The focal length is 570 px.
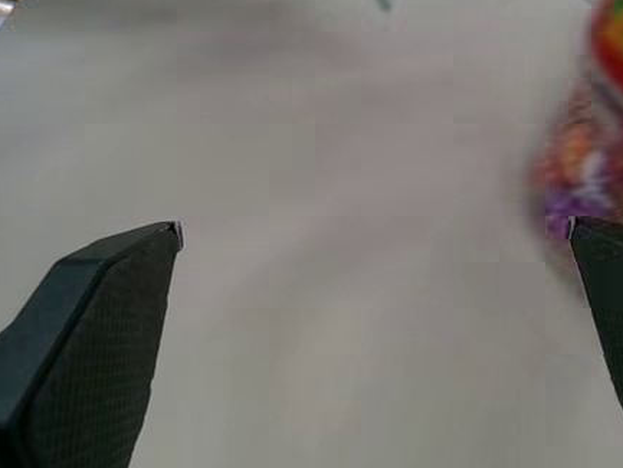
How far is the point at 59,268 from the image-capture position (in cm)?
7.7

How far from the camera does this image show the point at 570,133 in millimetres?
208

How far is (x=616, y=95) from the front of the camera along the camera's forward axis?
0.176m

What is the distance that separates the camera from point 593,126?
192mm

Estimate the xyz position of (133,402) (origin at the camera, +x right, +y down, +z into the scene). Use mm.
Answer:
(-25, 24, 85)

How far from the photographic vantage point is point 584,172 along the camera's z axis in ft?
0.653

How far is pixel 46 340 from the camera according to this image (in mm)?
65

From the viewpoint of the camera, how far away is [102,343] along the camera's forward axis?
74mm

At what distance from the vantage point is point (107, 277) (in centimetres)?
7.4

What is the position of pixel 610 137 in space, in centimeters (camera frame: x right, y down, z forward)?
(10.2, -3.3, 18.4)

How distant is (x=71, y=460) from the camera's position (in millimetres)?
68

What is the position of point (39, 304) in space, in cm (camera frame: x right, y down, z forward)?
(-3.2, 0.8, 7.0)
